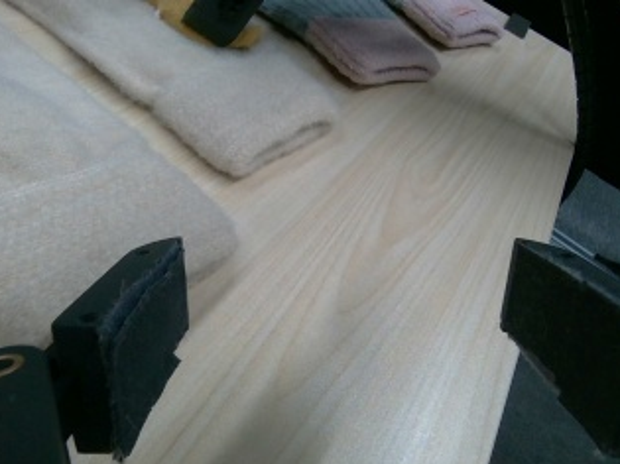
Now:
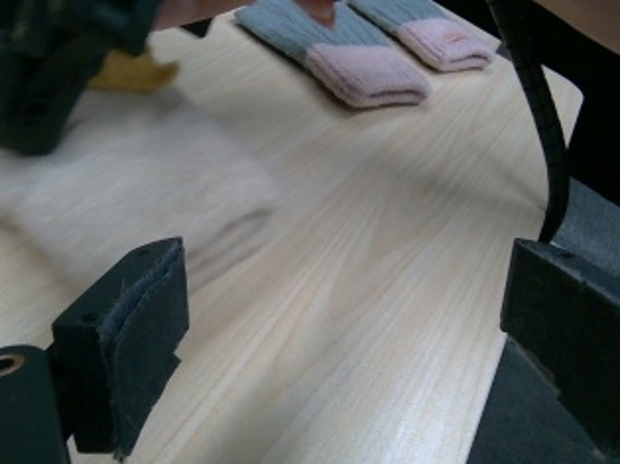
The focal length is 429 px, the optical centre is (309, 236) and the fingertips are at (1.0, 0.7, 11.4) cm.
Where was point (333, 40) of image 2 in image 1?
[336, 12]
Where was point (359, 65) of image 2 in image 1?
[363, 40]
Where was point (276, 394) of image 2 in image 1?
[283, 396]
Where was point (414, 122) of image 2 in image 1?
[422, 100]
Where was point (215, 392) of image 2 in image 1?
[217, 395]
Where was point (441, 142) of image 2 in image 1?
[452, 121]
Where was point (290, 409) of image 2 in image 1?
[299, 413]
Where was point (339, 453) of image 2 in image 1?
[353, 460]
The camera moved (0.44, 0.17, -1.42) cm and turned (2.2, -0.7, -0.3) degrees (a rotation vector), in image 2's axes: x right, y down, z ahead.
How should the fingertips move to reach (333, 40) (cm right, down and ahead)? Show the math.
Match in image 1: (336, 12)
Lens distortion: small
Corrected for the turn = (336, 12) rotated by (-2.2, 0.7, 0.3) degrees = (342, 33)
Disparity in x = 342 - 333 = 9 px, too small to triangulate
Estimated depth ≈ 29.0 cm
Right of the camera ≈ 1.6 cm
Down from the camera ≈ -13.4 cm
Offset = (right, down, depth) - fingertips = (1.6, -13.4, 29.0) - (1.0, 0.7, 11.4) = (0.6, -14.1, 17.6) cm
If I closed now, would that point be between the fingertips? no
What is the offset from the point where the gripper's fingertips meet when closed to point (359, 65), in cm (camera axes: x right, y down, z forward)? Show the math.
Match in image 1: (363, 40)
Lens distortion: small
Corrected for the turn = (363, 40) rotated by (-2.2, 0.7, 0.3) degrees = (368, 60)
Disparity in x = 368 - 359 = 9 px, too small to triangulate
Estimated depth ≈ 26.6 cm
Right of the camera = (x - centre x) · depth / focal length = (359 - 309) · 26.6 / 429 = 3.1 cm
Down from the camera = (y - centre y) · depth / focal length = (65 - 236) · 26.6 / 429 = -10.6 cm
Offset = (right, down, depth) - fingertips = (3.1, -10.6, 26.6) - (1.0, 0.7, 11.4) = (2.1, -11.3, 15.2) cm
If I closed now, would that point be between the fingertips? no
